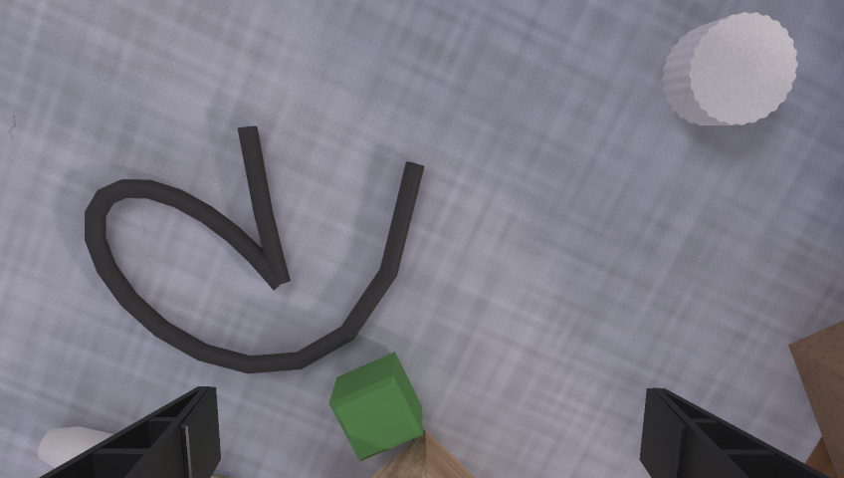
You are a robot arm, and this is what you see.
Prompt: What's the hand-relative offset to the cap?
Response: Right by 7.9 centimetres, then up by 7.7 centimetres, then forward by 4.1 centimetres

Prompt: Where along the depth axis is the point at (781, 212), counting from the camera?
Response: 17.0 centimetres

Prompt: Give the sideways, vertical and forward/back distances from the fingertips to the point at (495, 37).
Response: Right by 1.9 centimetres, then up by 8.7 centimetres, then forward by 5.7 centimetres

